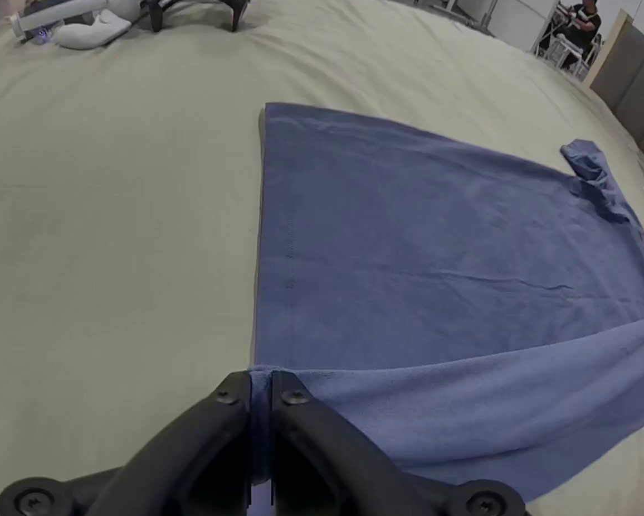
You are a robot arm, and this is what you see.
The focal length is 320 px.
- front-most of the point at column 119, row 32, the point at column 11, row 289: point at column 11, row 289
- the point at column 391, row 61 camera depth (mm): 401
- the point at column 429, row 217 depth (from camera) (mm): 247
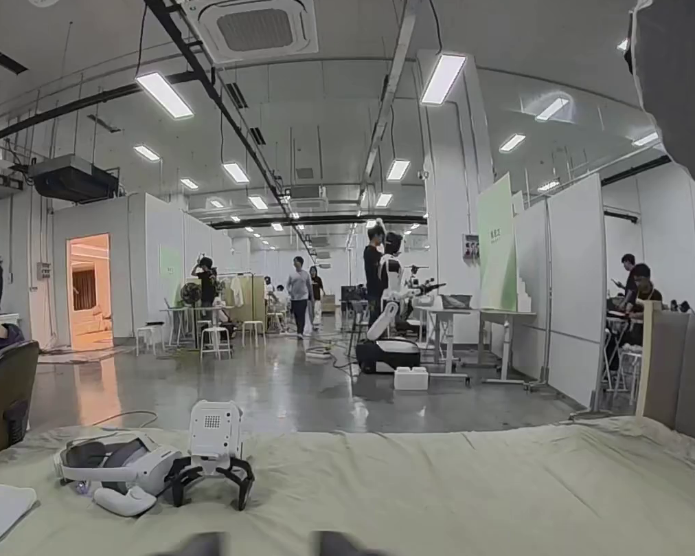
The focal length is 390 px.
- front-most of the point at column 143, row 385, the point at column 213, row 89: point at column 143, row 385
- the point at column 379, row 258 camera depth (mm): 4469
- the point at column 393, row 174 depth (from camera) (mm): 7466
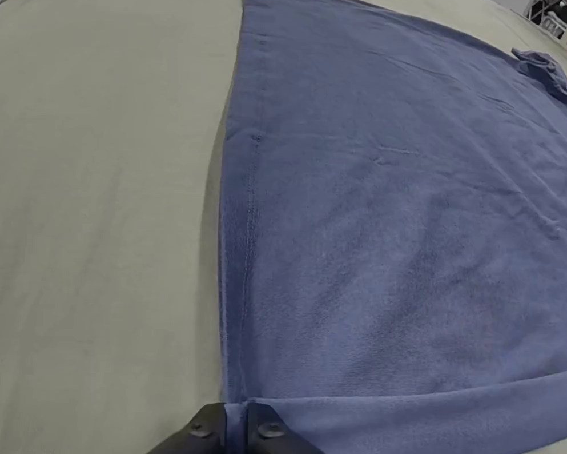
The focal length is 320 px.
- front-most of the point at column 187, row 67, the point at column 190, row 410: point at column 190, row 410
- the point at column 303, row 315 camera depth (mm): 140
- the point at column 206, row 90 depth (from camera) (mm): 208
